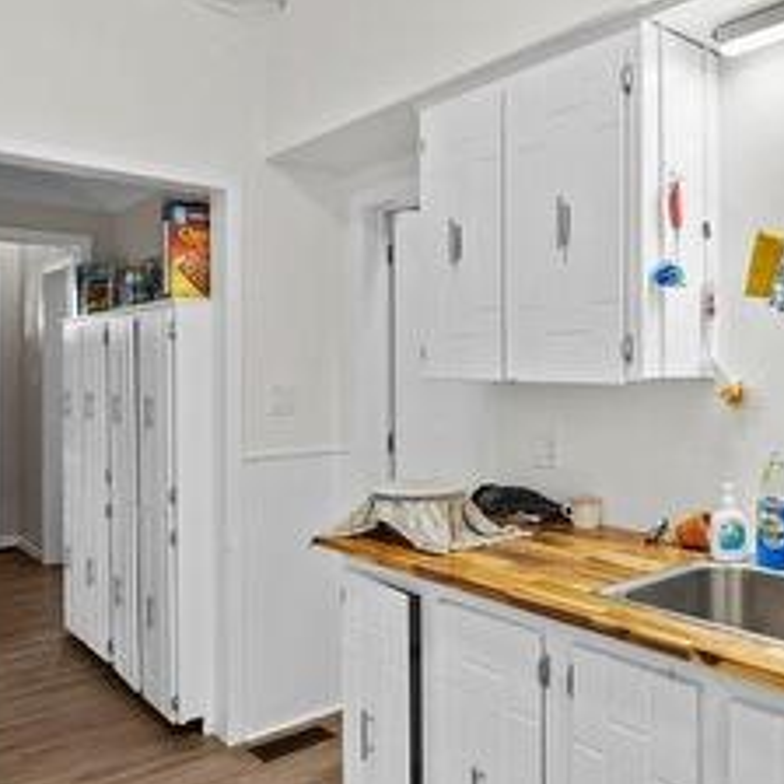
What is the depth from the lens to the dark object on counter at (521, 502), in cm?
240.6
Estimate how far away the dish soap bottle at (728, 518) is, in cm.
184.5
